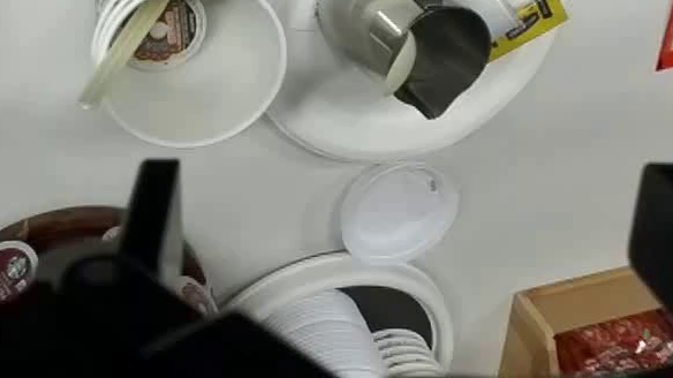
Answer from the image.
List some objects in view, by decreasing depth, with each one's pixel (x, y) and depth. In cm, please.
white plastic lid: [397, 213], 63.6 cm
white paper plate: [280, 288], 62.2 cm

